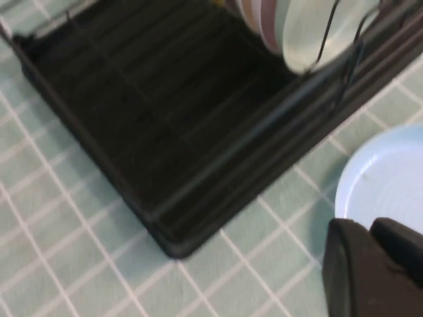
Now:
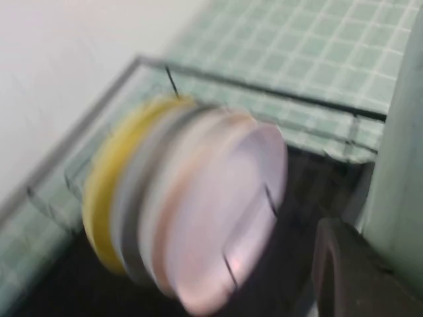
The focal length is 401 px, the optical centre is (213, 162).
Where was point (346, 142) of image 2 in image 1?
out of view
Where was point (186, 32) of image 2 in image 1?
out of view
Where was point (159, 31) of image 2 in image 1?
out of view
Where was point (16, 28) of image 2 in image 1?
out of view
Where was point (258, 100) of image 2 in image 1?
out of view
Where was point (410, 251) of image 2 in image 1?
on the gripper
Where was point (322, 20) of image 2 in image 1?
out of view
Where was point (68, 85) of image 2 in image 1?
out of view
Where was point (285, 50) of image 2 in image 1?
out of view
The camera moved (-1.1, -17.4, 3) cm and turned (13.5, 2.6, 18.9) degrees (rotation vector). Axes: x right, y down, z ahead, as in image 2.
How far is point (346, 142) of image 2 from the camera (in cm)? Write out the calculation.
Match in image 1: out of view, so can't triangulate
Depth ≈ 45.0 cm
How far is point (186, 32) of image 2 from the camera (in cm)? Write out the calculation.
Match in image 1: out of view, so can't triangulate
Depth ≈ 65.9 cm
